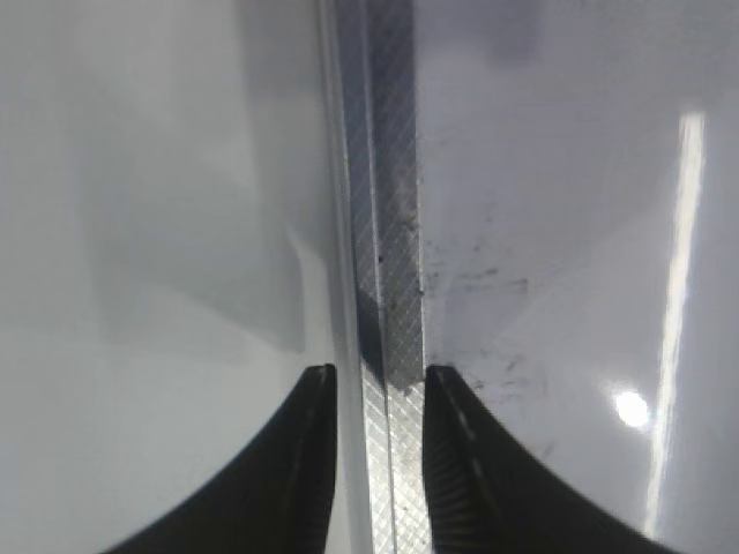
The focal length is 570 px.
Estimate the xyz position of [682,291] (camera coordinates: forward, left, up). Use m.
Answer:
(0.147, -0.080, -0.009)

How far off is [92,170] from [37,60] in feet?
0.065

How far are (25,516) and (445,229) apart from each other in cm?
10.8

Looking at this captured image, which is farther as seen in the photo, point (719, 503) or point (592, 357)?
point (719, 503)

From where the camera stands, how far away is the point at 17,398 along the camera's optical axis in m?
0.113

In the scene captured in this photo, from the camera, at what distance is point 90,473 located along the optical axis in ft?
0.400

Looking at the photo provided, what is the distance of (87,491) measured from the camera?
123 millimetres

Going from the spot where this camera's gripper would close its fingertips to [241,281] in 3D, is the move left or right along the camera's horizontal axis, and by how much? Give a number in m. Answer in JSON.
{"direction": "left", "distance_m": 0.029}

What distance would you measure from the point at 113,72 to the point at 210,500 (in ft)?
0.243

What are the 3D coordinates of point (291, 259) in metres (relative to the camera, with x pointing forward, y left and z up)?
(0.119, 0.016, 0.000)

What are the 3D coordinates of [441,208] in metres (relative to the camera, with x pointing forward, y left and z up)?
(0.122, -0.016, 0.011)

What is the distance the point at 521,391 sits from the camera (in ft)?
0.468

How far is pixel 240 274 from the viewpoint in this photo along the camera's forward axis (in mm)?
117

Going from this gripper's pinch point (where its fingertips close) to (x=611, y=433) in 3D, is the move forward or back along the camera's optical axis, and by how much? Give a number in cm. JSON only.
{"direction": "forward", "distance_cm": 3.4}

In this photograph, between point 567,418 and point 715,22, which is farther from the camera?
point 567,418

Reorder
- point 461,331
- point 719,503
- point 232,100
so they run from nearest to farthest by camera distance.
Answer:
point 232,100 < point 461,331 < point 719,503

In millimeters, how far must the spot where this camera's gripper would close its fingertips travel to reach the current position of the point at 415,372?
16

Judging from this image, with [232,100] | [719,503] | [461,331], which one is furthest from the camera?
[719,503]

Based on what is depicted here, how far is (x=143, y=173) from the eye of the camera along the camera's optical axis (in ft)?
0.351

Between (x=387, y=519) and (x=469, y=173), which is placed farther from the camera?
(x=387, y=519)

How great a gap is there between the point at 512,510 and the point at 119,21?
3.86 inches

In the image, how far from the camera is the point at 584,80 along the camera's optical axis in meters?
0.122

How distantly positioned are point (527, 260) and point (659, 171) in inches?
1.49

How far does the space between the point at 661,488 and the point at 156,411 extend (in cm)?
14.1

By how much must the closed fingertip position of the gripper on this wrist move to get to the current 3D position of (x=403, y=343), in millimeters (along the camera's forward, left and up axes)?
(9, -6, 12)

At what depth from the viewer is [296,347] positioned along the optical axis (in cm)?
12.5

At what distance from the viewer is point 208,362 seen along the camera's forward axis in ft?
0.398
